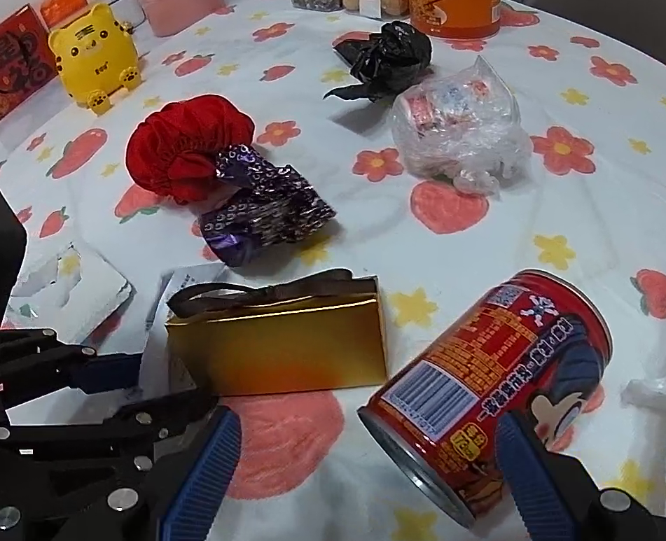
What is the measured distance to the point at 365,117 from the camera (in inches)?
12.65

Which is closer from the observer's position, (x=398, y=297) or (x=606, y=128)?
(x=398, y=297)

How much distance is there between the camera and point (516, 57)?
0.35 meters

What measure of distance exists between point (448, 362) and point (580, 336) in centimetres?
4.9

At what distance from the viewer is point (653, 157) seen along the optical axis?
0.832 feet

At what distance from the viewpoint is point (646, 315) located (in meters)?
0.19

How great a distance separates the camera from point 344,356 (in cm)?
18.6

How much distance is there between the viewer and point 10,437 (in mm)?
110

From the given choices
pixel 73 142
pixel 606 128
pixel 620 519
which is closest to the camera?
pixel 620 519

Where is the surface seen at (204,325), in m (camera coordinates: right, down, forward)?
(-0.057, 0.023, 0.182)

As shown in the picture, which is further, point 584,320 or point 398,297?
point 398,297

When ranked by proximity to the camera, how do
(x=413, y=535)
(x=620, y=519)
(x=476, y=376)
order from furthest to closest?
(x=413, y=535), (x=476, y=376), (x=620, y=519)

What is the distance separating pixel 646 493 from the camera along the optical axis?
5.46 inches

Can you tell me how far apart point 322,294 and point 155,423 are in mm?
90

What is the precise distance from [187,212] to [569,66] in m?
0.37

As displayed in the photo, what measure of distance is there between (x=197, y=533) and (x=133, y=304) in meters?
0.20

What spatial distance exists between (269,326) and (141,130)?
167 mm

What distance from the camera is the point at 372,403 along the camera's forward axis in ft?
0.47

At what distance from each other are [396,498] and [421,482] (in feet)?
0.04

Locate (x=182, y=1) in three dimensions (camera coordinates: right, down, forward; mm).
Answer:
(-226, -396, 515)

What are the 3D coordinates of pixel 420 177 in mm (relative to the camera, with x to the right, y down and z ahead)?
(56, -61, 273)

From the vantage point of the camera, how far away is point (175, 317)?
0.19 m

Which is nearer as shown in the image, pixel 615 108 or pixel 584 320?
pixel 584 320
